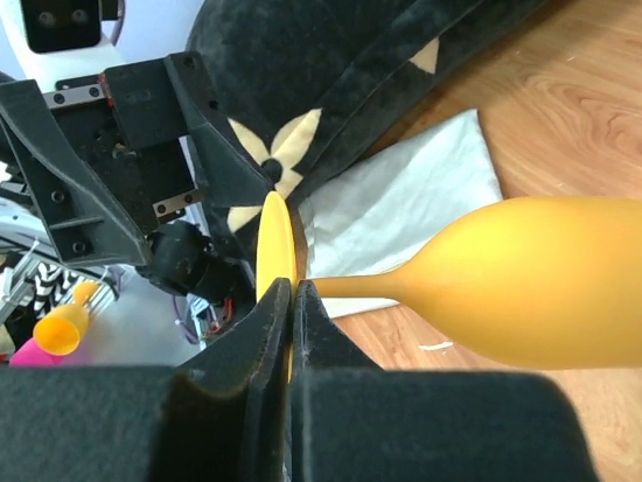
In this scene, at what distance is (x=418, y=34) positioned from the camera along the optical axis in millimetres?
440

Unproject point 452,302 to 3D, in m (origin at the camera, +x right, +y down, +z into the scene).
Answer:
(0.048, 0.022, 0.166)

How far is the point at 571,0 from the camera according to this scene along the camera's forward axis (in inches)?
19.43

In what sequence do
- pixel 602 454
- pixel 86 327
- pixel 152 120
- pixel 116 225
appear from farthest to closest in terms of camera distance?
1. pixel 86 327
2. pixel 602 454
3. pixel 152 120
4. pixel 116 225

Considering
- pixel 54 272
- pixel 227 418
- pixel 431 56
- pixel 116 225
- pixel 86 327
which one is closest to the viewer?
pixel 227 418

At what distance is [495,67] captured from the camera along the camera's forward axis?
20.59 inches

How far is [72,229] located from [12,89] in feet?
0.247

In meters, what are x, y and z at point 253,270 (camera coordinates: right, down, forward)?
(-0.092, 0.040, 0.624)

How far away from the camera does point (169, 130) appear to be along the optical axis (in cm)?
28.3

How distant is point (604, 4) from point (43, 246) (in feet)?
3.035

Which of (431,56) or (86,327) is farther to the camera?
(86,327)

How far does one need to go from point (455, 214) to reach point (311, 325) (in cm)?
37.6

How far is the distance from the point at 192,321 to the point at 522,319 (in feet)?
1.995

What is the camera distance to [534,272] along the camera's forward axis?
0.158m

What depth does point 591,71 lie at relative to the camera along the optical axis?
0.442 metres

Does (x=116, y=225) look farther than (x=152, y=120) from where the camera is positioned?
No

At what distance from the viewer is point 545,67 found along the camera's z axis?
1.574ft

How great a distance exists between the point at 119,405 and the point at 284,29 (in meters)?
0.490

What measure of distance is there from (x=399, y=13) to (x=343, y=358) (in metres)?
0.437

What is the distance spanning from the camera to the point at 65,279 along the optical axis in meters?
1.104

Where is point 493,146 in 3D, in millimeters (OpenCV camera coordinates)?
(182, -100, 480)

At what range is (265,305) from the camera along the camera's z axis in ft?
0.382
